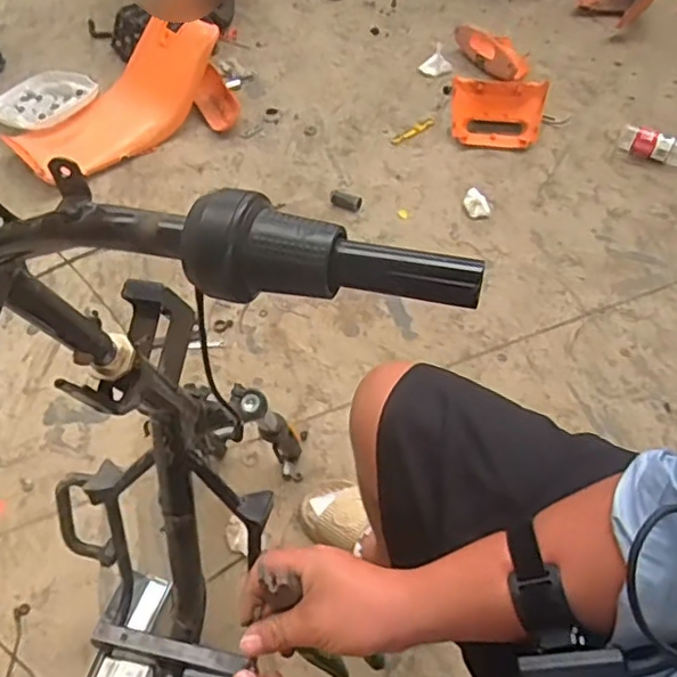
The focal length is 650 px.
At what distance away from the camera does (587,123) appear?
1.766 m

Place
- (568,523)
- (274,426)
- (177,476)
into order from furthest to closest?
(274,426) → (177,476) → (568,523)

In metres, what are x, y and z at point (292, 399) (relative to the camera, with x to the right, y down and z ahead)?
(-0.091, 0.117, 1.283)

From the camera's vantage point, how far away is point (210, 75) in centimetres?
190.4

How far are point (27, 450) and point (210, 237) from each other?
3.600ft

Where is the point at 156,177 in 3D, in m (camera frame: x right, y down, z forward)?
(-0.482, -0.430, 1.711)

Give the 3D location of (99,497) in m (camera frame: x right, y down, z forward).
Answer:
(-0.310, 0.205, 0.853)

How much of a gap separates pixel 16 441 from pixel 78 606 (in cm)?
37.2

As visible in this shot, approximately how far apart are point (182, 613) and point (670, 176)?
1.452 meters

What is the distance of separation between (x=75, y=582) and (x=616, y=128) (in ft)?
5.448

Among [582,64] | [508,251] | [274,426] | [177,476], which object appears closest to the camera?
[177,476]

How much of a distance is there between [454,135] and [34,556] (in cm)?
138.8

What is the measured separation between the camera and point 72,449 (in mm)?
1234

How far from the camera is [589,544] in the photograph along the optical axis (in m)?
0.450

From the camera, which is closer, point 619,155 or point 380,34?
point 619,155

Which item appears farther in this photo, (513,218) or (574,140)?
(574,140)

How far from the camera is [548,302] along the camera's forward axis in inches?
53.61

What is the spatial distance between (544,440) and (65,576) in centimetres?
85.2

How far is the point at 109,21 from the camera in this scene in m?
2.256

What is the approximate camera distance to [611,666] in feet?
1.413

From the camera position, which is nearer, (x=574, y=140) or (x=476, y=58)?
(x=574, y=140)

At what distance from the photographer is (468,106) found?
172.0 cm

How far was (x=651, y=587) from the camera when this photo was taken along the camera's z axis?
1.374 ft
